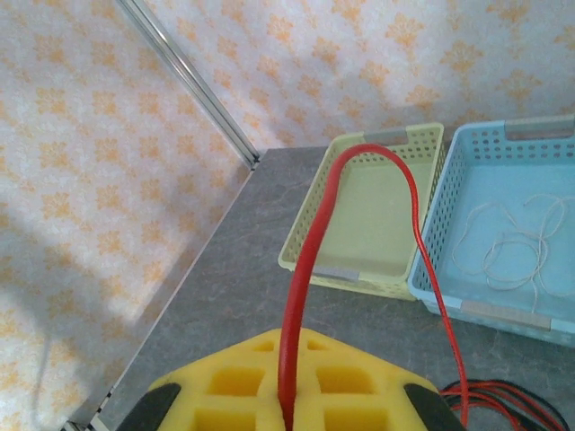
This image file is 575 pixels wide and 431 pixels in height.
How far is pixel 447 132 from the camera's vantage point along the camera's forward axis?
0.64 m

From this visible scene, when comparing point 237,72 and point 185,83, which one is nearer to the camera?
point 237,72

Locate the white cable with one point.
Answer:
(503, 243)

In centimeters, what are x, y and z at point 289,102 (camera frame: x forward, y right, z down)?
(77.0, -0.3, -24.1)

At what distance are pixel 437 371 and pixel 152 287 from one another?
63.0cm

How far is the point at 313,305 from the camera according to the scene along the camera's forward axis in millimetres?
575

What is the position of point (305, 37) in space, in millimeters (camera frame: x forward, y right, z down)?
(615, 24, -309)

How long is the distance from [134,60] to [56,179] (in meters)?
0.29

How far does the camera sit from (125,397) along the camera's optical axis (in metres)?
0.65

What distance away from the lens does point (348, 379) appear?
7.1 cm

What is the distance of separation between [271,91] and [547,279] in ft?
1.97

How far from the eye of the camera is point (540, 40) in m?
0.46

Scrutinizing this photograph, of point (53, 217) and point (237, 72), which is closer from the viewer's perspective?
point (53, 217)

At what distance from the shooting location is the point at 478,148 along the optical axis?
0.55 meters

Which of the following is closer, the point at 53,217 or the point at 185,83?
the point at 53,217

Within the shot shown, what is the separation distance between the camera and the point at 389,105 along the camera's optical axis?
653mm

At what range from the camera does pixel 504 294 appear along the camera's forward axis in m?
0.44

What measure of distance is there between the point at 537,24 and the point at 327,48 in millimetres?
307
